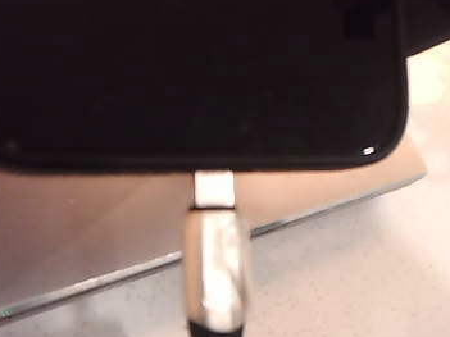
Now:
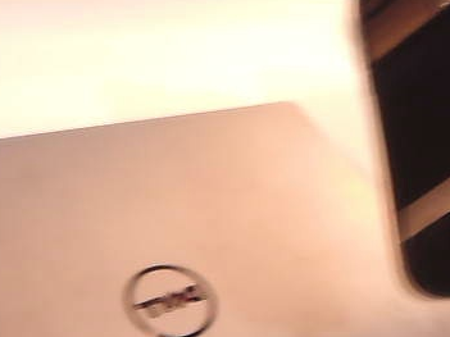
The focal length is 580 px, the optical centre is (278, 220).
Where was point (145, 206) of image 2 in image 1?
out of view
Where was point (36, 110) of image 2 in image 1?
out of view
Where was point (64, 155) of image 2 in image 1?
out of view
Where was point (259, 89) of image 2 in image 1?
out of view
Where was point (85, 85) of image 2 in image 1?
out of view
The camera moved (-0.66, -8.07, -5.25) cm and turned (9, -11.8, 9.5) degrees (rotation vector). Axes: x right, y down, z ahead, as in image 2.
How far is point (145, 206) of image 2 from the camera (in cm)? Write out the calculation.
In image 1: out of view, so can't triangulate
Depth by eye ≈ 29.2 cm
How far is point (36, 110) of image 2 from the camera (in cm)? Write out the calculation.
In image 1: out of view, so can't triangulate
Depth by eye ≈ 33.5 cm
